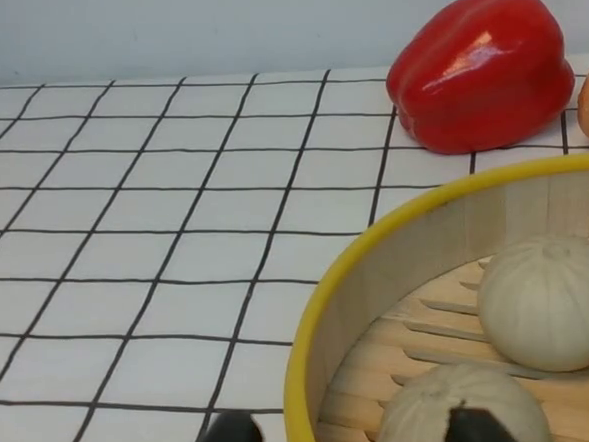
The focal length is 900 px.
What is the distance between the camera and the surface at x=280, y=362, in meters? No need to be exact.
~0.36 meters.
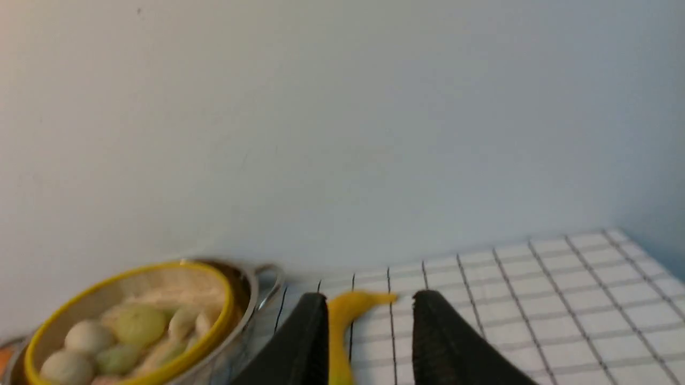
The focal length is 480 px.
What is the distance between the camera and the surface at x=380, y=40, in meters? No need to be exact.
~0.53 meters.
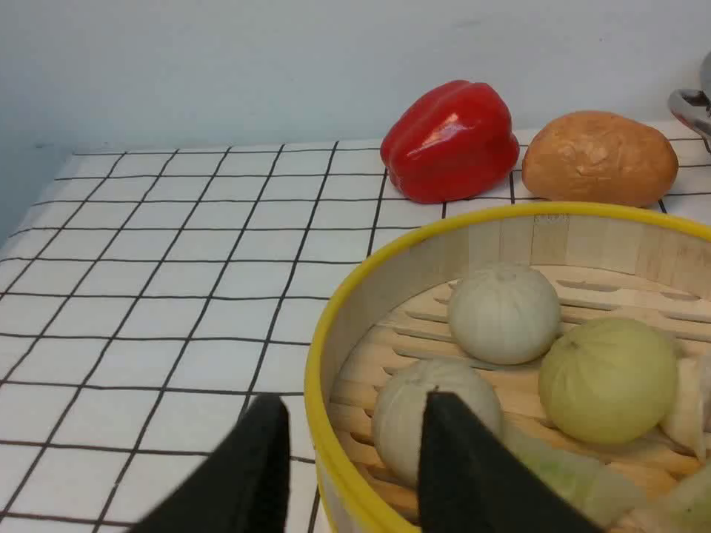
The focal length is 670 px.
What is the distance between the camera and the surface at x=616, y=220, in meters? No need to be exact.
~0.32 meters.
